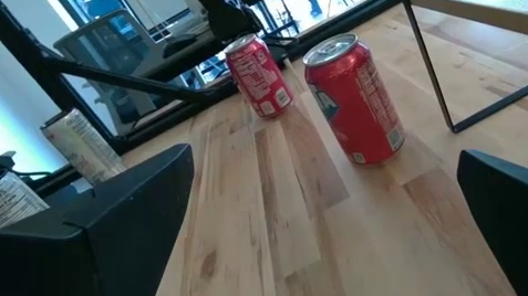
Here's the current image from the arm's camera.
Given the gripper's current pointing direction, how far ahead of the fingertips is the red Coca-Cola can at (255, 71)? A rough figure will do.
Answer: 41cm
Given the gripper's current pointing direction, how far ahead of the fingertips is the silver can at (1, 201)? A rough figure will do.
Answer: 20cm
How far sideways must you move the gripper to be aligned with the red Coca-Cola can at (255, 71)? A rough figure will do.
Answer: 8cm to the left
The silver can at (1, 201) is the target. How far do I shift sideways and vertically to align? A rough figure will do.
Answer: 31cm to the left, 16cm down
